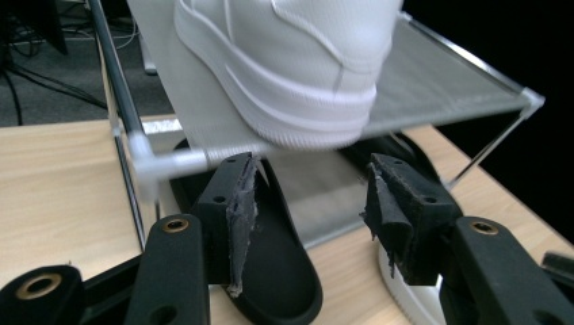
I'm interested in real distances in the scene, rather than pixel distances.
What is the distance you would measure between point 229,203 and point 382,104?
231 millimetres

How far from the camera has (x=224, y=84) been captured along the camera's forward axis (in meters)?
0.210

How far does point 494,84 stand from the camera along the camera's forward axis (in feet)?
1.291

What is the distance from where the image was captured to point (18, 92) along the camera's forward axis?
4.141 feet

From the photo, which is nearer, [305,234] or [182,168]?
[182,168]

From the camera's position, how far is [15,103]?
121.6cm

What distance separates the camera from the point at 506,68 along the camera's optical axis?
94.3 cm

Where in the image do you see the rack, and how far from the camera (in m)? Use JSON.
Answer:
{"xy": [439, 79], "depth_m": 0.363}

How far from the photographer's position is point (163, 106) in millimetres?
1415

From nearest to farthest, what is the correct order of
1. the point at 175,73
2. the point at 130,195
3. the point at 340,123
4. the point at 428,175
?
the point at 340,123 < the point at 175,73 < the point at 130,195 < the point at 428,175

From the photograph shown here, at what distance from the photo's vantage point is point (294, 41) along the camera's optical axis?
6.13 inches

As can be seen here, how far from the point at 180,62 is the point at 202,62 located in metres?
0.016

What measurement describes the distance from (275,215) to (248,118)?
0.561 feet

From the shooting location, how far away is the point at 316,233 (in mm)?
372

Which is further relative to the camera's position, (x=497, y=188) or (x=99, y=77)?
(x=99, y=77)

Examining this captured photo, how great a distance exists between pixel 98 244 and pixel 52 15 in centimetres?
139.3

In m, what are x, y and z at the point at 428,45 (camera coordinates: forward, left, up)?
(0.444, -0.215, 0.179)

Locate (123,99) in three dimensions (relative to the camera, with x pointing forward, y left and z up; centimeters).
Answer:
(17.4, 9.7, 3.8)
